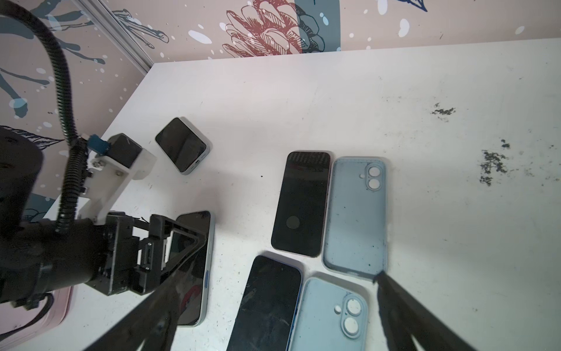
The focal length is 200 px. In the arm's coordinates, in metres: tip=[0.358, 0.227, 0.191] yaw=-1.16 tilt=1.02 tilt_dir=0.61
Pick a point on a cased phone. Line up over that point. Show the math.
Cased phone: pixel (181, 146)
Where the gripper would land: (323, 292)
Gap right in the image ≈ -0.268 m
Gap up in the image ≈ 0.250 m
Image right, in the arm's axes = (cos(yaw), sin(yaw)) = (cos(-1.16), sin(-1.16)) = (0.399, -0.917)
Image up, in the arm's axes = (-sin(yaw), cos(yaw)) = (0.917, 0.399)
Move = gap right × image right + gap up × image up = -0.268 × (0.399, -0.917) + 0.250 × (0.917, 0.399) = (0.122, 0.346) m
Target = tip + move = (0.358, 0.227) + (0.122, 0.346) = (0.480, 0.573) m
Length of the move = √(0.122² + 0.346²) = 0.367 m
Lined up already (within 0.02 m)? 0.367 ≥ 0.02, so no
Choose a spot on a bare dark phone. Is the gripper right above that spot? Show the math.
Bare dark phone: pixel (267, 304)
Where the gripper would land: (323, 292)
Gap right in the image ≈ -0.070 m
Gap up in the image ≈ -0.012 m
Image right, in the arm's axes = (cos(yaw), sin(yaw)) = (cos(-1.16), sin(-1.16)) = (0.399, -0.917)
Image up, in the arm's axes = (-sin(yaw), cos(yaw)) = (0.917, 0.399)
Move = gap right × image right + gap up × image up = -0.070 × (0.399, -0.917) + (-0.012) × (0.917, 0.399) = (-0.039, 0.059) m
Target = tip + move = (0.358, 0.227) + (-0.039, 0.059) = (0.319, 0.286) m
Length of the move = √((-0.039)² + 0.059²) = 0.071 m
Lined up (within 0.02 m)? 0.071 ≥ 0.02, so no
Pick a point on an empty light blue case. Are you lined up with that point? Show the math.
Empty light blue case: pixel (331, 316)
Where the gripper would land: (323, 292)
Gap right in the image ≈ 0.007 m
Gap up in the image ≈ -0.022 m
Image right, in the arm's axes = (cos(yaw), sin(yaw)) = (cos(-1.16), sin(-1.16)) = (0.399, -0.917)
Image up, in the arm's axes = (-sin(yaw), cos(yaw)) = (0.917, 0.399)
Move = gap right × image right + gap up × image up = 0.007 × (0.399, -0.917) + (-0.022) × (0.917, 0.399) = (-0.017, -0.015) m
Target = tip + move = (0.358, 0.227) + (-0.017, -0.015) = (0.341, 0.212) m
Length of the move = √((-0.017)² + (-0.015)²) = 0.023 m
Lined up (within 0.02 m)? 0.023 ≥ 0.02, so no
